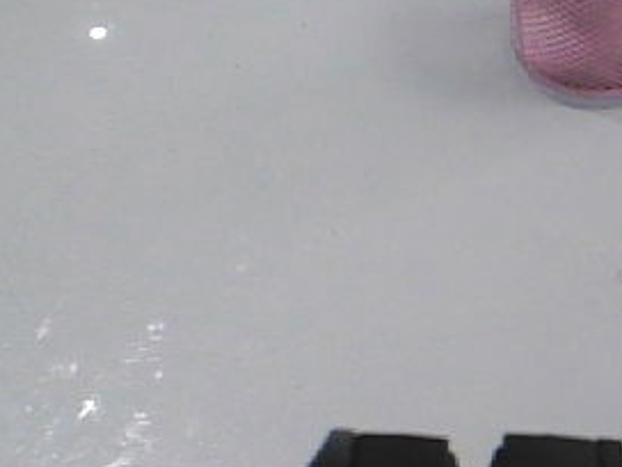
Q: Using depth, how far is the point at 540,42 from the point at 152,310?
A: approximately 186 mm
Q: Using depth, how far is the point at 554,422 from the point at 58,248?
A: approximately 216 mm
Q: Using depth, how far is the point at 62,67 from the point at 600,177?
A: approximately 258 mm
Q: Can you tell me whether the point at 58,248 or the point at 62,67 is closer to the camera?
A: the point at 58,248
Q: 180 mm — is the point at 554,422 closer than that to the camera?
A: no
Q: Checking: how far is the point at 540,42 from my camera right now?
A: approximately 448 mm
